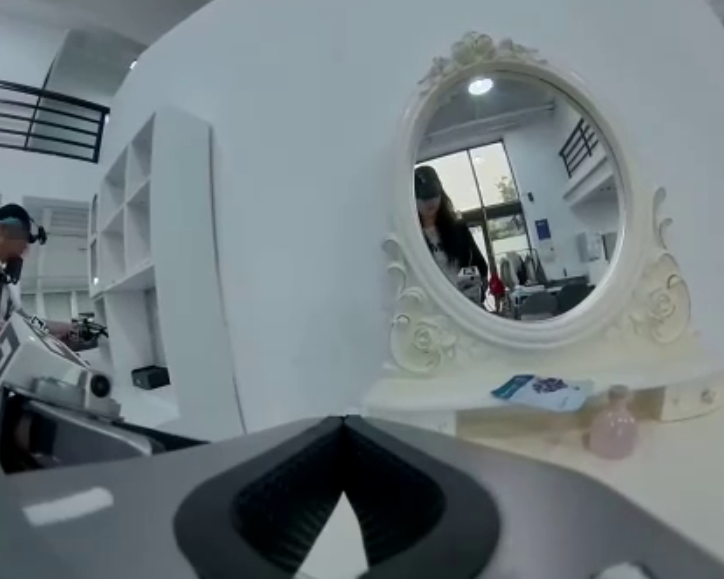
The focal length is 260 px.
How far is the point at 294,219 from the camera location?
0.750m

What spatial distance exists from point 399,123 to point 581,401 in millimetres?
634

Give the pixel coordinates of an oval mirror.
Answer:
(520, 217)

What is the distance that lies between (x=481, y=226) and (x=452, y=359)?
0.299 metres

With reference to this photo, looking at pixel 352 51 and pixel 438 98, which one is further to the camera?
pixel 352 51

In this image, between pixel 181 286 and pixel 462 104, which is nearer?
pixel 462 104

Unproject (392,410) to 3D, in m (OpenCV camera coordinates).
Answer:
(0.058, 0.223, 0.464)

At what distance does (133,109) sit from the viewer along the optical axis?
141.0cm

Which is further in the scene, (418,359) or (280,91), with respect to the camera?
(280,91)

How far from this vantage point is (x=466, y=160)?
55.5 cm

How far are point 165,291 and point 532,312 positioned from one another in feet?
3.286

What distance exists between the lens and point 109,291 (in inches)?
37.39

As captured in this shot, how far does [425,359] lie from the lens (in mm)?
558

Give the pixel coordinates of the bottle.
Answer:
(611,425)

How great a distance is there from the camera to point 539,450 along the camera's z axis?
1.165 feet

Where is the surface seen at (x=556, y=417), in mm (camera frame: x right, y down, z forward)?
(369, 240, 410)

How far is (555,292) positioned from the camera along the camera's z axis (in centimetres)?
50.0

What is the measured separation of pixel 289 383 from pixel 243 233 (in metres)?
0.531

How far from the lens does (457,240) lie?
1.873 feet
